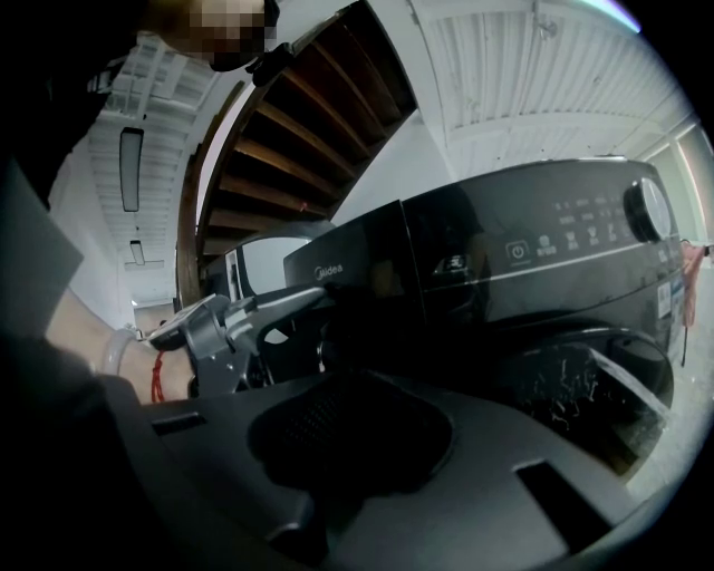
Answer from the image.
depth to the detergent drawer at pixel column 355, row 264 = 0.182 meters
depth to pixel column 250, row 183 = 1.074 meters
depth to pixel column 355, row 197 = 1.801 meters
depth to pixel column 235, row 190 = 0.973 meters
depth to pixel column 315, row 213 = 0.692 meters
